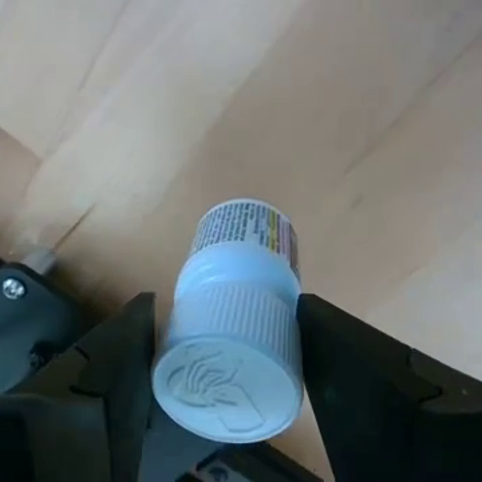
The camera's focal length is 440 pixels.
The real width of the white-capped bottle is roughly 2.9 centimeters.
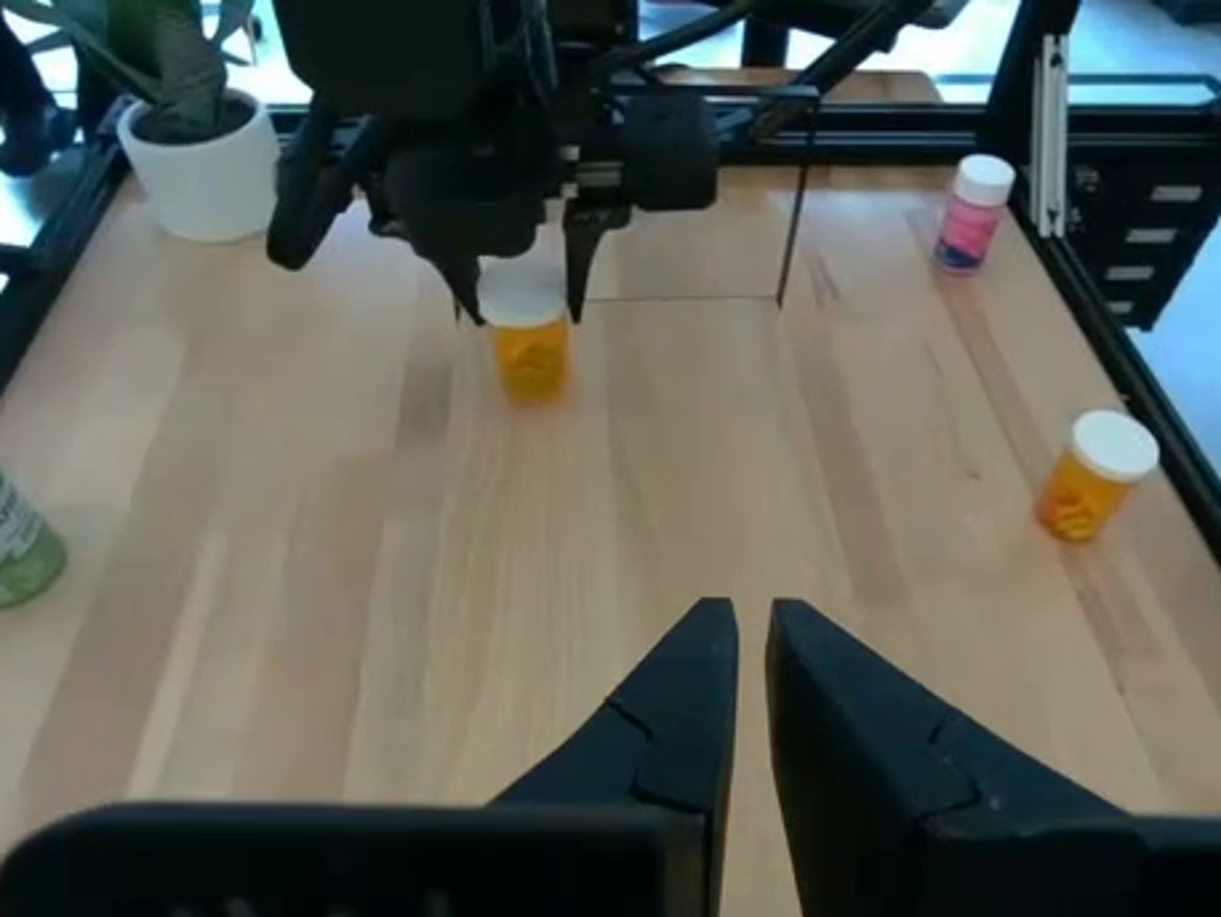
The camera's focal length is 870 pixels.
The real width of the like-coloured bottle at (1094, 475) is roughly 4.4 centimeters.
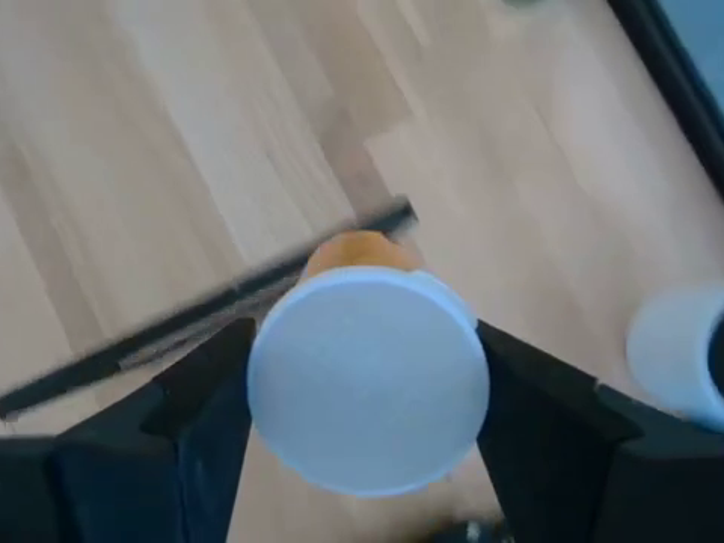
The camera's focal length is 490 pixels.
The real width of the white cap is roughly 4.4 centimeters.
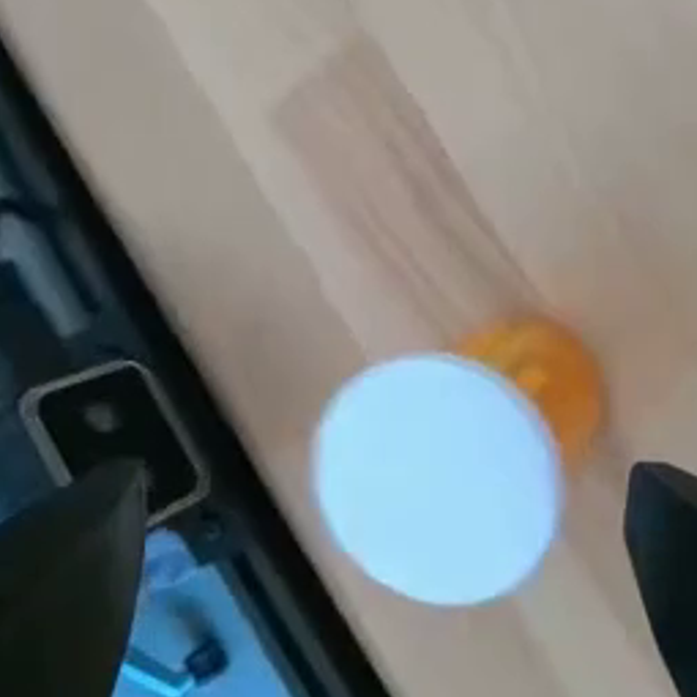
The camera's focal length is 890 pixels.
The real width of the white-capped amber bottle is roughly 4.4 centimeters.
